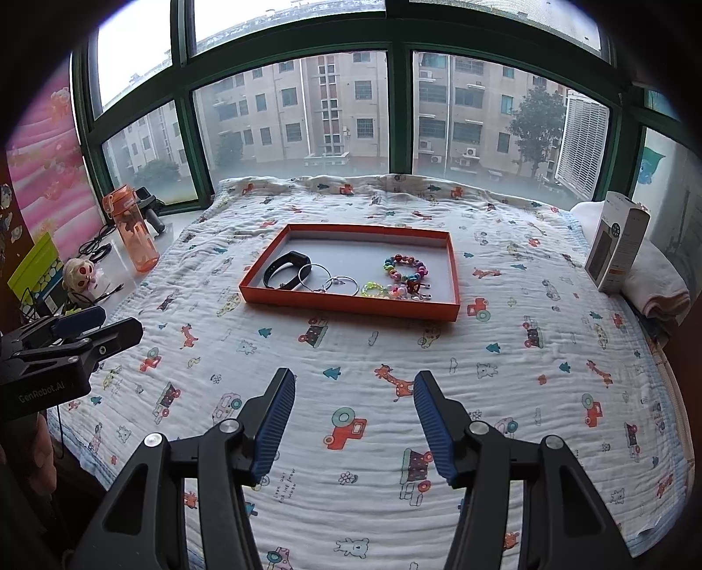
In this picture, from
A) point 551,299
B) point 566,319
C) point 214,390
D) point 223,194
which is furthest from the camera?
point 223,194

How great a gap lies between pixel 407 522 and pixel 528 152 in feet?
2.55

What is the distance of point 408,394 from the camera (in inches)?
10.36

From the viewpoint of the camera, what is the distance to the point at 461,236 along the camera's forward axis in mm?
481

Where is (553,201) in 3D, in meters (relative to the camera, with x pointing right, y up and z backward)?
(0.565, 0.288, -0.561)

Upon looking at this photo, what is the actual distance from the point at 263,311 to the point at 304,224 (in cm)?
20.5

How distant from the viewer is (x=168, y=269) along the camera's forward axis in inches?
18.62

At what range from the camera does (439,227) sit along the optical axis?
0.51m

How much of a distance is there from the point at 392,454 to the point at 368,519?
0.215 feet

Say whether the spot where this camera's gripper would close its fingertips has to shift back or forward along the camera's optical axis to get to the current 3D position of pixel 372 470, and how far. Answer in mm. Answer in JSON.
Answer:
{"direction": "forward", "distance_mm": 76}

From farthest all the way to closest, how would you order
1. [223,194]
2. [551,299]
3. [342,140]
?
[223,194] → [342,140] → [551,299]

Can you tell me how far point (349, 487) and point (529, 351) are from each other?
261 millimetres

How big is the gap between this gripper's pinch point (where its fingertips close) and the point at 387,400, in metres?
0.15

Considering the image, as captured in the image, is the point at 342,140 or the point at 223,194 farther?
the point at 223,194

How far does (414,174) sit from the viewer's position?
24.45 inches

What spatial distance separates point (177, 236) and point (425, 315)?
68.8 cm

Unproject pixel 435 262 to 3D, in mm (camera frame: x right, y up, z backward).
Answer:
(135, 67, -420)

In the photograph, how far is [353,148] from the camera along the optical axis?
60.9 centimetres

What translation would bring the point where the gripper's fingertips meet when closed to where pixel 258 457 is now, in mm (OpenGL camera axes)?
(-30, -10, 61)

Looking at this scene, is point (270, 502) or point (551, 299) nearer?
point (270, 502)

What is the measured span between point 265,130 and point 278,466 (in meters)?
0.75

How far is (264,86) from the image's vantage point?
50.7cm

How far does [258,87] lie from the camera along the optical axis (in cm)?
50.9

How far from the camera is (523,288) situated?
368 millimetres

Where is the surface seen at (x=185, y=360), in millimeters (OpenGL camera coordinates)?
(-221, -76, -304)

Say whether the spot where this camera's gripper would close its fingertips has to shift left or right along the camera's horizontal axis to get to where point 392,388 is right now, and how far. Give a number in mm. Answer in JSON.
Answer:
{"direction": "right", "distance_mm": 40}

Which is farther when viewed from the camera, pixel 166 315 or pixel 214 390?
pixel 166 315
